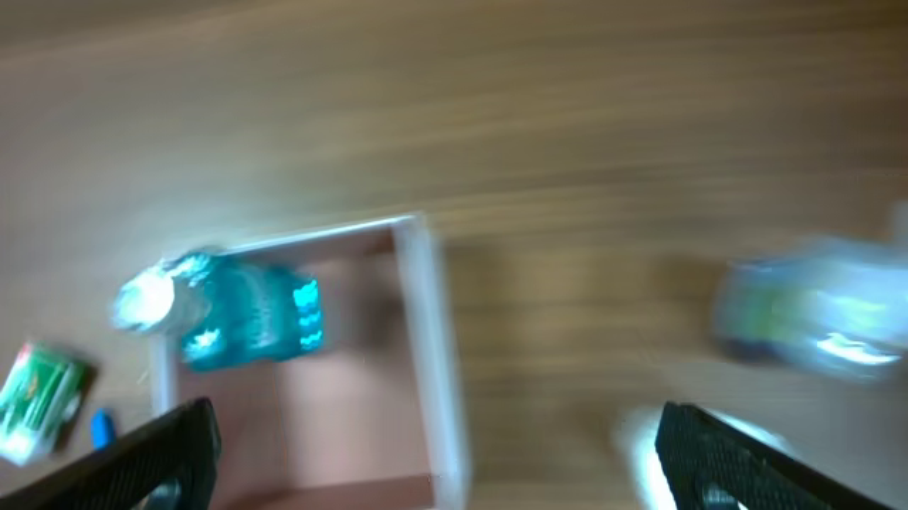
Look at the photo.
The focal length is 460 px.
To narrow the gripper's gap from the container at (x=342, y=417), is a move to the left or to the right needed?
left
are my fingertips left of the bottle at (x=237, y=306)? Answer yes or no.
no
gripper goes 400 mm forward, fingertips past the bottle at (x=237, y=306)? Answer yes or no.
yes
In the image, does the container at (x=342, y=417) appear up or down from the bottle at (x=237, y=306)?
down
